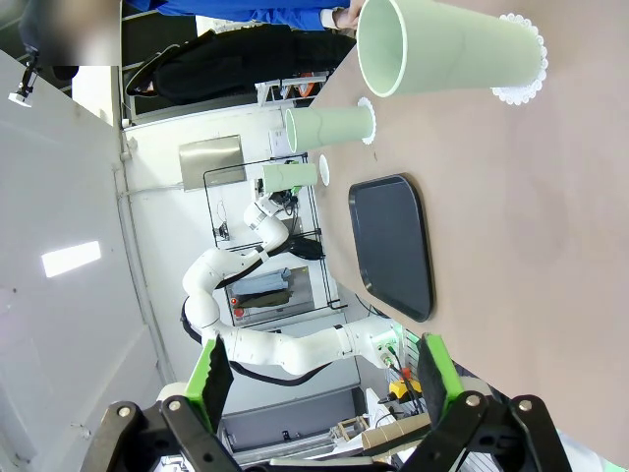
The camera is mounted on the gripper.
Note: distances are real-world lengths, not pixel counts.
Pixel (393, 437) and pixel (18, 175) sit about 2723 mm from each other.
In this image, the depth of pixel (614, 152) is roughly 208 mm.
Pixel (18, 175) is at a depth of 1842 mm.
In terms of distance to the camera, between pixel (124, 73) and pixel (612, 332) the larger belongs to pixel (124, 73).
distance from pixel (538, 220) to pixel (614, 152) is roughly 121 mm
